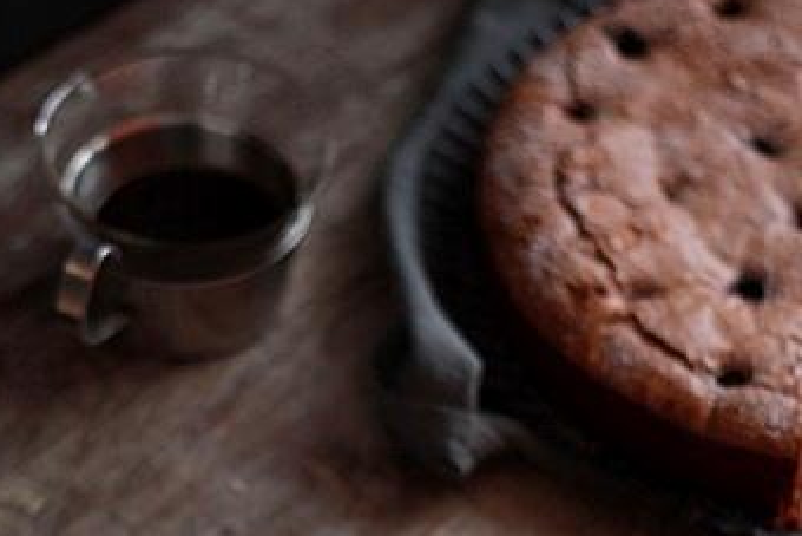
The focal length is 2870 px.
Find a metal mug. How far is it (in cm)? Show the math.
Location: (161, 140)
Endpoints: (166, 355), (189, 53)
Apparent span = √((189 - 166)² + (355 - 53)²) = 303 px
Physical span ≈ 10.6 cm
Depth = focal length · physical span / apparent span = 2870 · 10.6 / 303 = 100.4 cm
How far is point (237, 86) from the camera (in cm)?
104.2
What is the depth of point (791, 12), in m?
1.054
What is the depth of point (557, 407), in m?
0.966
